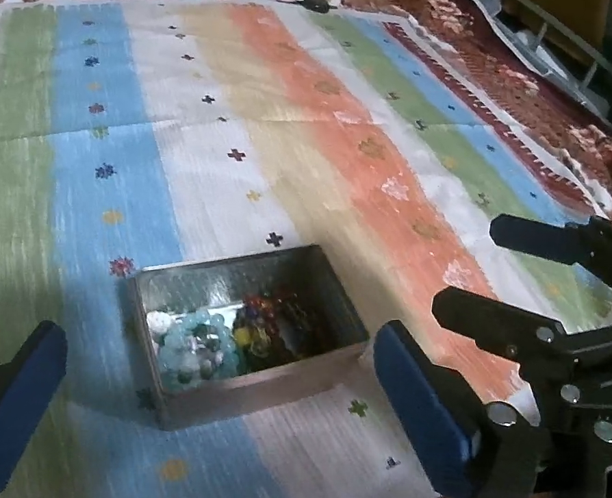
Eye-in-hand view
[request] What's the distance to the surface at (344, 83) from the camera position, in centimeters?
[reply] 63.6cm
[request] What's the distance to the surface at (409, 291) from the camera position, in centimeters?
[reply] 40.7cm
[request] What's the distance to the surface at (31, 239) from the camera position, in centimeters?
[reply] 30.4cm
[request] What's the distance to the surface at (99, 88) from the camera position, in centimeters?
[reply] 45.7cm
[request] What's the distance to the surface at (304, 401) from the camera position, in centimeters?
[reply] 30.3cm
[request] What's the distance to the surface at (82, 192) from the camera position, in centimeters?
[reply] 35.5cm
